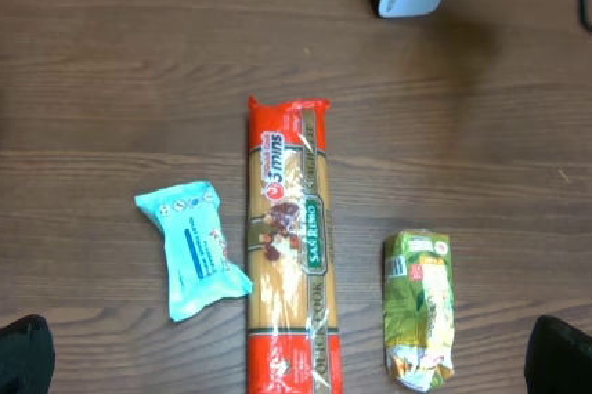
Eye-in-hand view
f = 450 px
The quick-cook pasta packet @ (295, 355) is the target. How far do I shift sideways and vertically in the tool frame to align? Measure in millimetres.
12mm to the right / 232mm down
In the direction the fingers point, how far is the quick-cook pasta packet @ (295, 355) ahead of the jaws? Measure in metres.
~0.210m
